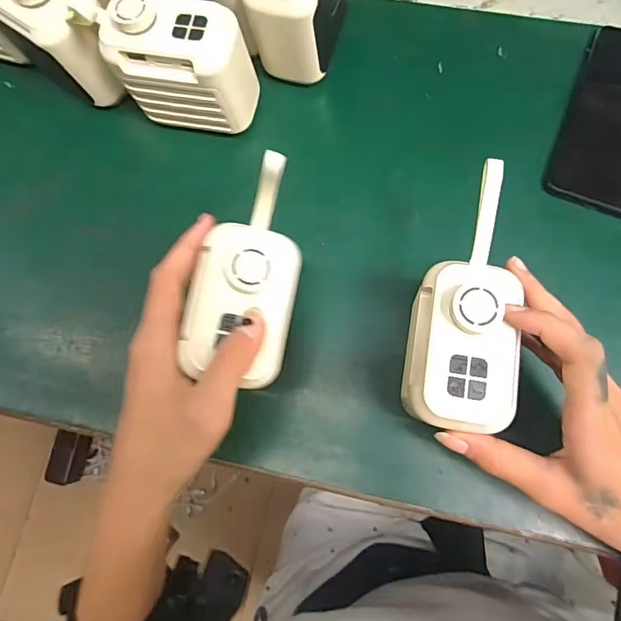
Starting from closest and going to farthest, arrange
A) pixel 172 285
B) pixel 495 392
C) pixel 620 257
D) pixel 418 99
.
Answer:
pixel 495 392, pixel 172 285, pixel 620 257, pixel 418 99

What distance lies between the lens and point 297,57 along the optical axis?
1.120 feet

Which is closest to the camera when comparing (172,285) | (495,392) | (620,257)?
(495,392)

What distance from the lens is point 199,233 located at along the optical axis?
10.75 inches

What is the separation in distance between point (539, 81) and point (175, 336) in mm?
335

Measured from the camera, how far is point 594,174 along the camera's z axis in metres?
0.341

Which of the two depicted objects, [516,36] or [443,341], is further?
[516,36]

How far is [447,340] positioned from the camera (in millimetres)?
245

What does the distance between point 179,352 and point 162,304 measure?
0.090ft

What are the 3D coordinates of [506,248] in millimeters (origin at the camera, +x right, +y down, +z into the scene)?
(157, -51, 368)

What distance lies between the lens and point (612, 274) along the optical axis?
0.341 m

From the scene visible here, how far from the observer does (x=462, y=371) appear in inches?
9.51

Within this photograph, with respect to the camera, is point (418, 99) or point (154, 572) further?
point (418, 99)

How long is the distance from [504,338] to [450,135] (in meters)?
0.203

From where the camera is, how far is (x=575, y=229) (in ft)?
1.120

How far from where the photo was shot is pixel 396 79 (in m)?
0.378

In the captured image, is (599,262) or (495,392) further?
(599,262)

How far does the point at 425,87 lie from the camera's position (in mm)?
375

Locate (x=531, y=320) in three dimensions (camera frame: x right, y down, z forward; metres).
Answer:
(0.109, 0.004, 0.228)

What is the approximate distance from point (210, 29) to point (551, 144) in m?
0.260

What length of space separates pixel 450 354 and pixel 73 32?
0.324 metres

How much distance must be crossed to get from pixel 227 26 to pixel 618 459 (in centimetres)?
33.7

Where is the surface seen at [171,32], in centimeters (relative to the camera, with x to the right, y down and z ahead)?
(-8.9, -18.0, 30.1)
